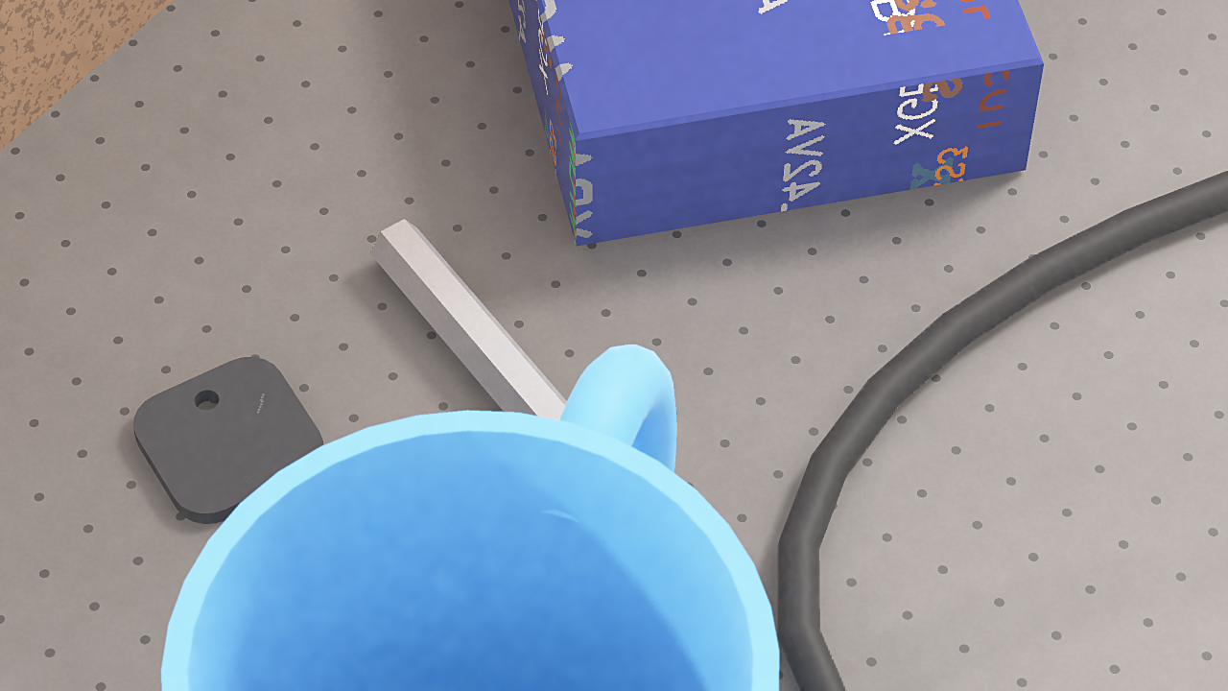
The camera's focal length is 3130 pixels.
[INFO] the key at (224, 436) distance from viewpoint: 0.499 metres.
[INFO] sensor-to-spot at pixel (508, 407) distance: 0.500 metres.
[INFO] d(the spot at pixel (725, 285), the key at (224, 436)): 0.087 metres.
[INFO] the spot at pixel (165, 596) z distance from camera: 0.484 metres.
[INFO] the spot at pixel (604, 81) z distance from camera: 0.510 metres.
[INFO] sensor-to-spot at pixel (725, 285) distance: 0.521 metres.
